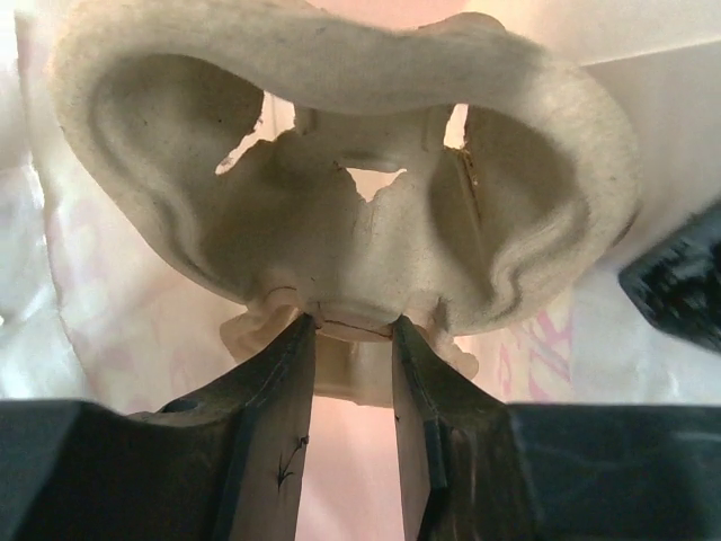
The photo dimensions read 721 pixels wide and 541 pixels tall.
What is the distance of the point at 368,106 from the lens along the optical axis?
8.2 centimetres

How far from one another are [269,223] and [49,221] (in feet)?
0.73

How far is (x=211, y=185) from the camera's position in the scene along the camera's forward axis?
0.402 ft

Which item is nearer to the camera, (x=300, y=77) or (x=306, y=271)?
(x=300, y=77)

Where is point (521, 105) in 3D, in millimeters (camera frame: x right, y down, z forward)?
(26, -28, 77)

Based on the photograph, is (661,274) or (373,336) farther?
(373,336)

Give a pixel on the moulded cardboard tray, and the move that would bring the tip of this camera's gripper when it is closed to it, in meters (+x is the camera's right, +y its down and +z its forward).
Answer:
[338,204], offset (-0.004, -0.038, -0.012)

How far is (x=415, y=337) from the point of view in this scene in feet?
0.39

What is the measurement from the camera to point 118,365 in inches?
12.76

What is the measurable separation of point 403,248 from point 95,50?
8.9 cm

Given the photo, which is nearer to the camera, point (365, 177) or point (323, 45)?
point (323, 45)

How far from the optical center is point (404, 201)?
0.438 ft

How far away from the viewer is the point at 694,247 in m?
0.06

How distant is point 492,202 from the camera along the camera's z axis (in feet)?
0.39

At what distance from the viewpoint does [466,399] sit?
7.8 cm

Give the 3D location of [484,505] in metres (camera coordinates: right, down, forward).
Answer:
(0.010, 0.020, 0.037)

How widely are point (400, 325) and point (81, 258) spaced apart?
26.2 cm

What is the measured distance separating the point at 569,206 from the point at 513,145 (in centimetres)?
2.0
